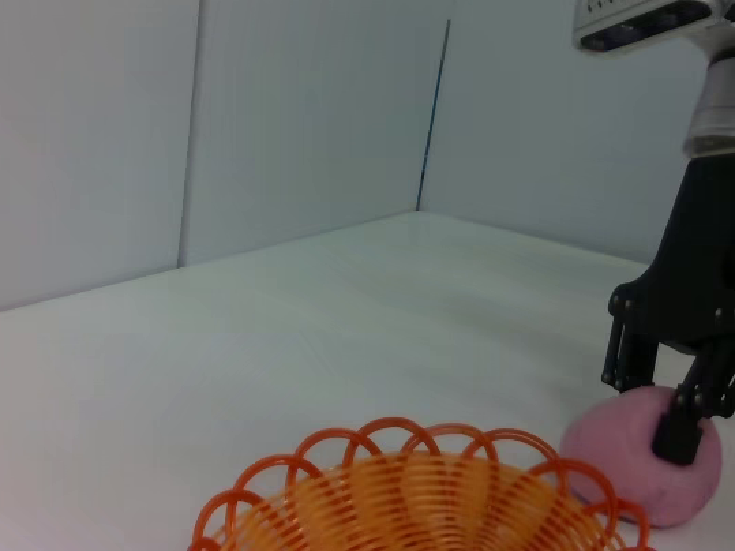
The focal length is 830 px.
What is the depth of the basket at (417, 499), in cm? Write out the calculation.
Actual size ≈ 13.3 cm
Edges: (235, 484), (610, 484)
Apparent size = 610 - 235 = 375 px
Distance from the camera = focal length * actual size / apparent size = 830 * 13.3 / 375 = 29.4 cm
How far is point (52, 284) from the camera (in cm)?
53.3
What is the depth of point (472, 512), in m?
0.315
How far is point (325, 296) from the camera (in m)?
0.594
